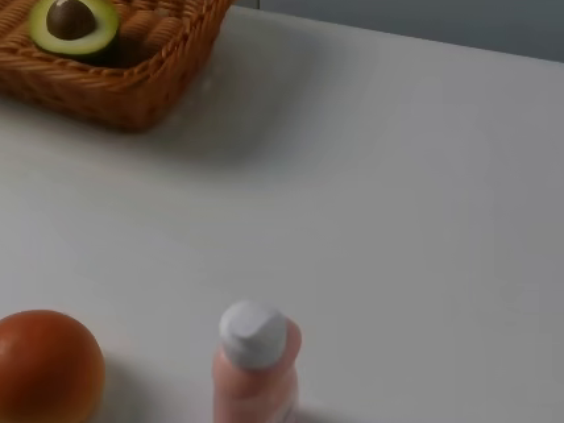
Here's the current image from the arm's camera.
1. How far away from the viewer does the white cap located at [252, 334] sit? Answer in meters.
0.307
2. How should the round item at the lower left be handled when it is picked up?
It should be grasped gently around its sides so that it is neither bruised nor allowed to roll away.
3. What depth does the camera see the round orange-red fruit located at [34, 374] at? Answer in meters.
0.366
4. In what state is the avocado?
Cut open, with the pit showing
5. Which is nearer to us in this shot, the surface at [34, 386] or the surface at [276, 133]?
surface at [34, 386]
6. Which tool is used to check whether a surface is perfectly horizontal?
A spirit level
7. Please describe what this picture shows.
A pale tabletop holds a brown woven basket containing an avocado half, a round orange-red fruit, and a pink bottle with a white top.
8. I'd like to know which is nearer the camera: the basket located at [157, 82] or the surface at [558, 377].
surface at [558, 377]
